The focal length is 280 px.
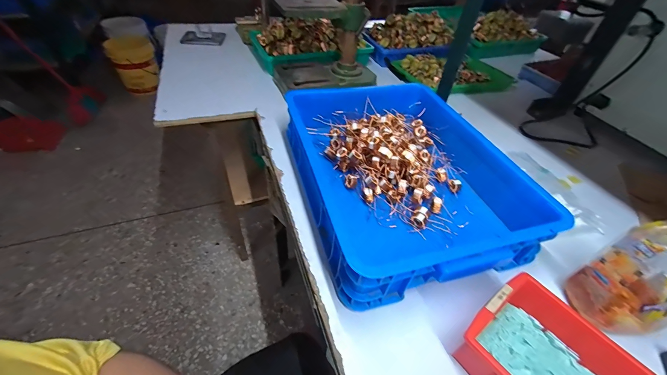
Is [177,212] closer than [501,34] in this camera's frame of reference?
No

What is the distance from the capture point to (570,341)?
341 mm

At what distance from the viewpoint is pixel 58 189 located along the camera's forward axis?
4.565 ft

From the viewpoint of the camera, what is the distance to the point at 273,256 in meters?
1.176

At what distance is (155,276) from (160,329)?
0.213 m

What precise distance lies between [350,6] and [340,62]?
0.448ft

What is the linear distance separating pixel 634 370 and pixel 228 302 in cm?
107.3

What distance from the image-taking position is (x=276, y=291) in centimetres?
109.9

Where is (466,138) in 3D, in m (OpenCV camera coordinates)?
(0.266, -0.097, 0.560)

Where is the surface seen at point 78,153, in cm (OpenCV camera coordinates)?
(-144.4, -19.3, 159.1)

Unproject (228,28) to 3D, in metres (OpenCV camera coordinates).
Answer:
(-0.402, -0.609, 1.072)

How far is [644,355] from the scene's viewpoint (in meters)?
0.355

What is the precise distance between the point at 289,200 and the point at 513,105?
0.709m

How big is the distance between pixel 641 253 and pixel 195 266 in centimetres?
126.1

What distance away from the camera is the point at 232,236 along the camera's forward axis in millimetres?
1259

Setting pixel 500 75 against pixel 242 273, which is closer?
pixel 500 75

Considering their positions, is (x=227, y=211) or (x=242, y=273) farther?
(x=227, y=211)

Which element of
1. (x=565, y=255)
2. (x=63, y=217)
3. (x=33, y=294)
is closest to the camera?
(x=565, y=255)

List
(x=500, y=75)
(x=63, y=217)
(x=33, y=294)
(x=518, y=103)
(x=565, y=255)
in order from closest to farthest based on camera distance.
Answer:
(x=565, y=255) → (x=518, y=103) → (x=500, y=75) → (x=33, y=294) → (x=63, y=217)

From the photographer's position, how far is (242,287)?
110.3 cm

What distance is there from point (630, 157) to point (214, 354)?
128.1 cm

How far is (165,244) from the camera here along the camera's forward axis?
3.949 feet

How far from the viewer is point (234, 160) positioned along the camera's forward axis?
0.968 meters
